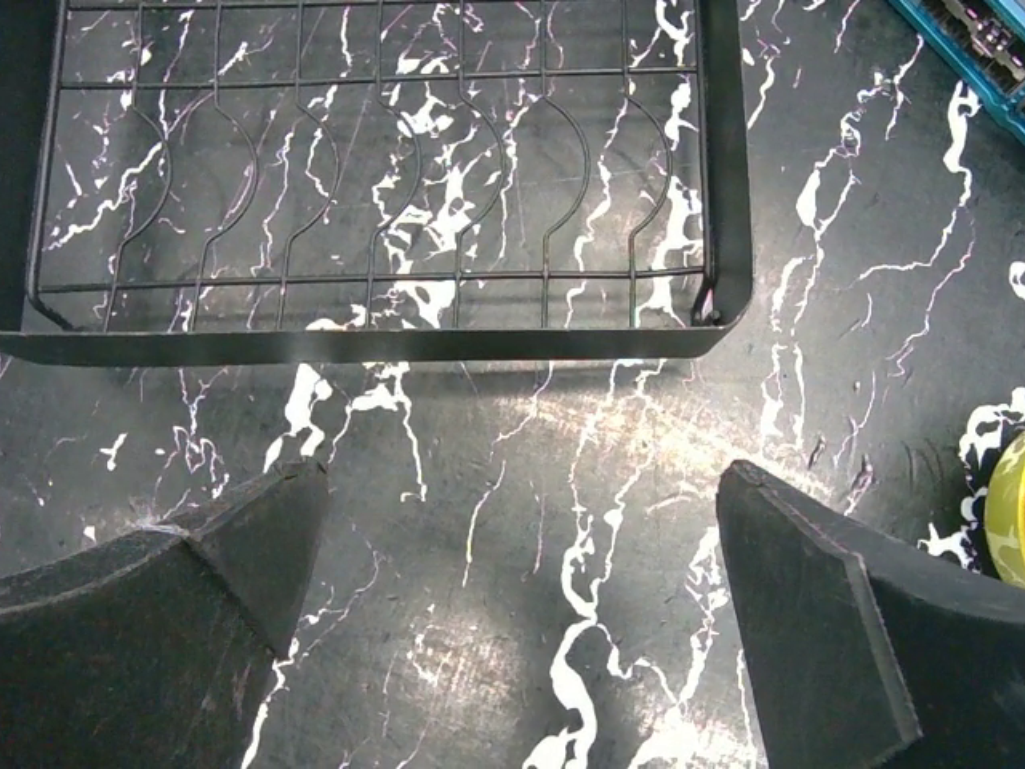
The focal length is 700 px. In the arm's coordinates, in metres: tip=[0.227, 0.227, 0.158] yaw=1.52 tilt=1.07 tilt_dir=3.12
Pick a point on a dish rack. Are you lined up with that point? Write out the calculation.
Dish rack: pixel (309, 180)
Spot straight below the gripper: (544, 500)
Offset right in the picture ≈ -0.105 m
Offset up in the picture ≈ 0.143 m
Picture right, in the arm's axes = (cos(yaw), sin(yaw)) = (cos(1.52), sin(1.52)) = (0.051, 0.999)
Picture up, in the arm's axes = (-sin(yaw), cos(yaw)) = (-0.999, 0.051)
Move = offset right * picture right + offset up * picture up = -0.105 * (0.051, 0.999) + 0.143 * (-0.999, 0.051) = (-0.148, -0.098) m
New position = tip + move = (0.227, 0.227) + (-0.148, -0.098) = (0.079, 0.129) m
Length of the move = sqrt((-0.148)^2 + (-0.098)^2) = 0.178 m
Lined up (within 0.02 m)? 0.178 >= 0.02, so no
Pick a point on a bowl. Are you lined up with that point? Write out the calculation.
Bowl: pixel (1012, 551)
Spot straight below the gripper: (544, 500)
Offset right in the picture ≈ 0.168 m
Offset up in the picture ≈ -0.021 m
Picture right, in the arm's axes = (cos(yaw), sin(yaw)) = (cos(1.52), sin(1.52)) = (0.051, 0.999)
Picture up, in the arm's axes = (-sin(yaw), cos(yaw)) = (-0.999, 0.051)
Move = offset right * picture right + offset up * picture up = 0.168 * (0.051, 0.999) + (-0.021) * (-0.999, 0.051) = (0.030, 0.167) m
New position = tip + move = (0.227, 0.227) + (0.030, 0.167) = (0.257, 0.394) m
Length of the move = sqrt(0.030^2 + 0.167^2) = 0.170 m
Lined up (within 0.02 m)? 0.170 >= 0.02, so no
